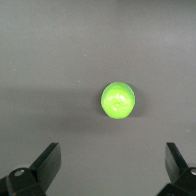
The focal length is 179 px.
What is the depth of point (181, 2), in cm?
39.0
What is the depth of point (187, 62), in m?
0.412
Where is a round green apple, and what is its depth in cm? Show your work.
Position in the image: (117, 100)
Edge pixels: (112, 118), (124, 83)
Size in the image = √((124 - 112)² + (118 - 83)²) = 37 px
True size ≈ 7.5 cm
Depth = focal length × true size / size in the image = 179 × 7.5 / 37 = 36.3 cm
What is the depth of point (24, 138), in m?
0.448
